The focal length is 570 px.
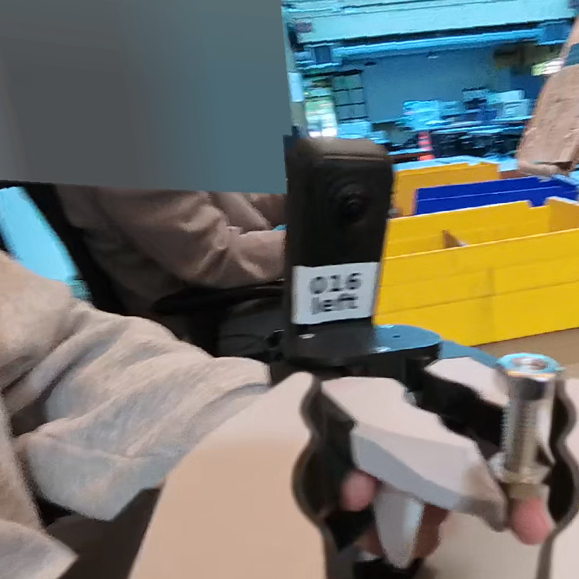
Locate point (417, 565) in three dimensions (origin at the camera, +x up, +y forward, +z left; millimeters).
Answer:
(-137, 258, -62)

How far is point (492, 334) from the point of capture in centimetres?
53.6

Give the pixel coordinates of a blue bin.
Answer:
[489,193]

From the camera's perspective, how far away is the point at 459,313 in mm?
529

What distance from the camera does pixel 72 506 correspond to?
350 mm

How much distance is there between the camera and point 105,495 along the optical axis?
1.088 feet

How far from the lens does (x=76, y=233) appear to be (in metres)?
1.140

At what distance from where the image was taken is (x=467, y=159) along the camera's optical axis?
1477 mm

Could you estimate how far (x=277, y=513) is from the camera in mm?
86

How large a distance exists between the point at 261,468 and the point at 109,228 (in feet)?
3.449

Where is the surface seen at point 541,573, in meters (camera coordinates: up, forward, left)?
(-0.038, 0.066, -0.033)

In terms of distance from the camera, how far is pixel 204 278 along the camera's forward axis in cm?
110.9
